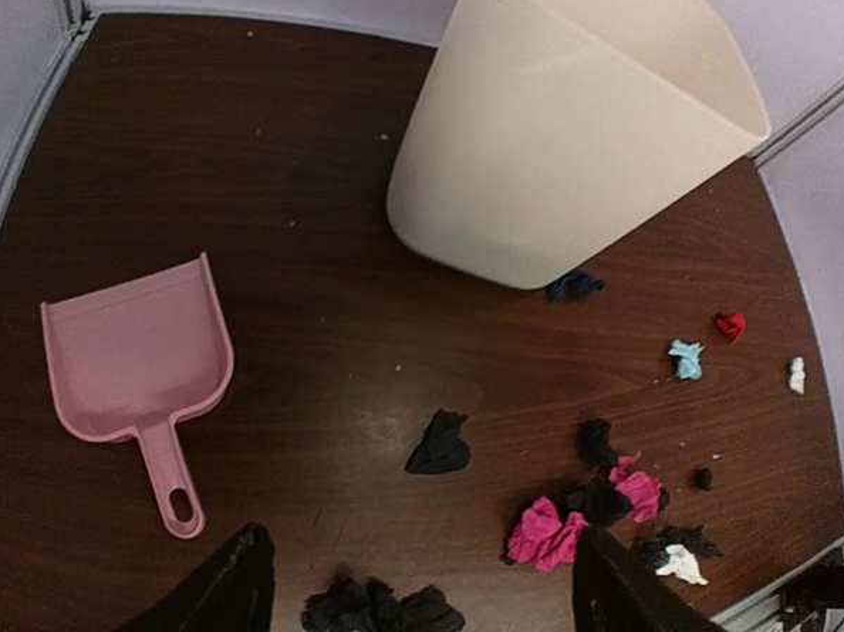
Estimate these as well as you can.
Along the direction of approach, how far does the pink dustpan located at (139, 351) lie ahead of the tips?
21.1 centimeters from the fingertips.

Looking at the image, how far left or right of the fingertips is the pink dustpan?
Maybe 21.4 centimeters left.

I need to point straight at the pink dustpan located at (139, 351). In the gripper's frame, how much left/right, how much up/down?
Shift 21.4 centimeters left and 7.6 centimeters down.

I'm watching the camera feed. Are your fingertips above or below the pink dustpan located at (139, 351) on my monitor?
In the photo, the fingertips are below the pink dustpan located at (139, 351).

